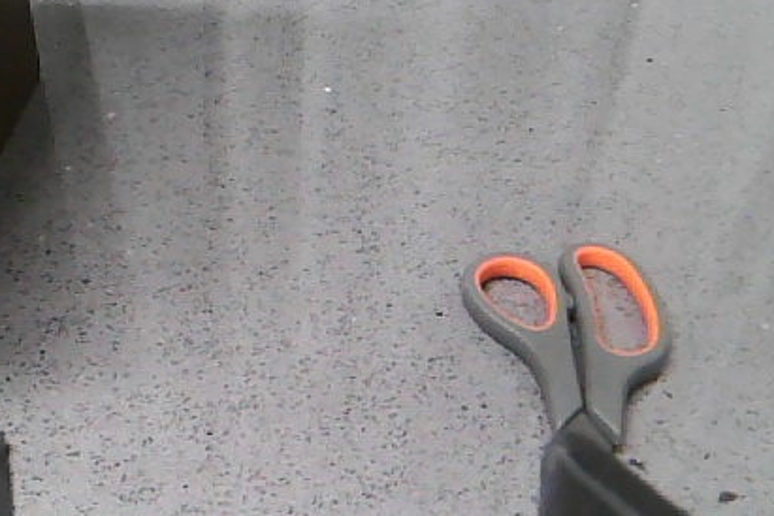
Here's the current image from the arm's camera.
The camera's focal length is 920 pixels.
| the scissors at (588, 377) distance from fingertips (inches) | 9.7 |
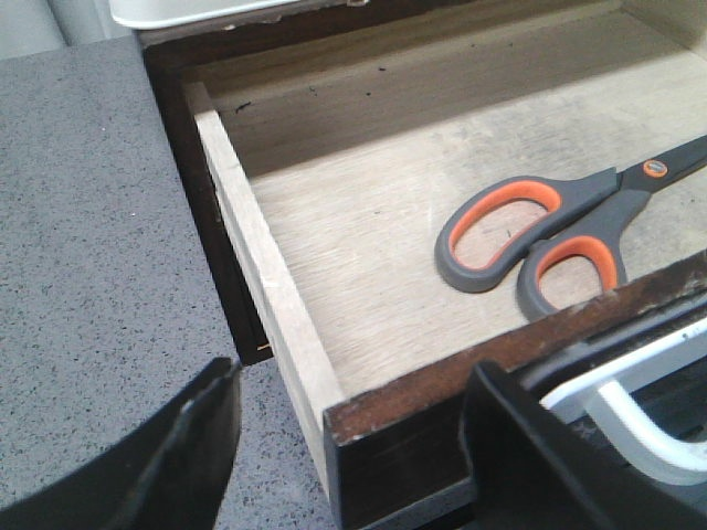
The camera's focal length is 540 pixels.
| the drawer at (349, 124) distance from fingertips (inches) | 8.4 |
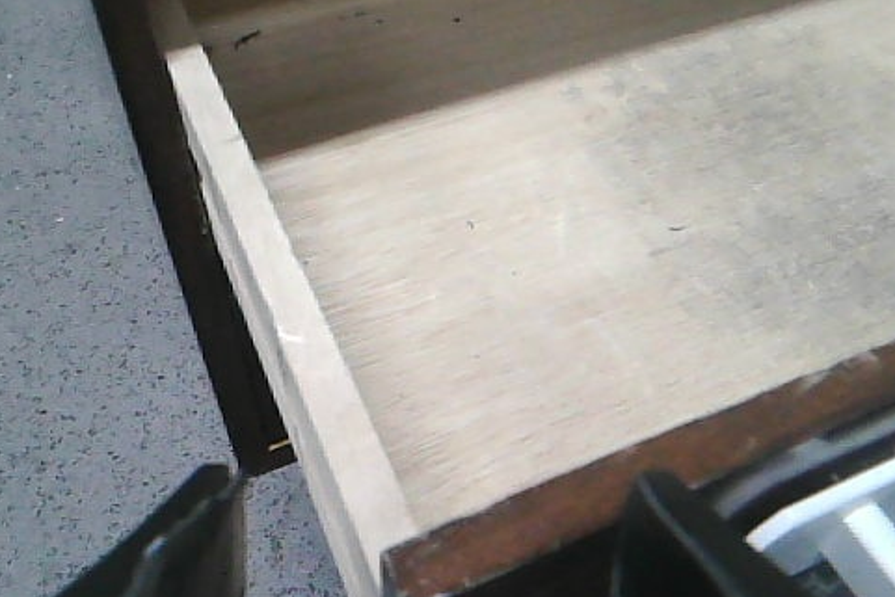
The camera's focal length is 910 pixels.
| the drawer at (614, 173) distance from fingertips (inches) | 7.1 |
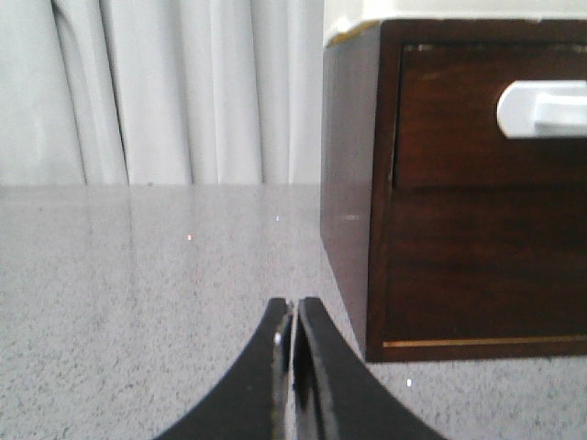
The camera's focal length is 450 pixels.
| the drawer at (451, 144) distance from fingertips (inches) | 7.3 |
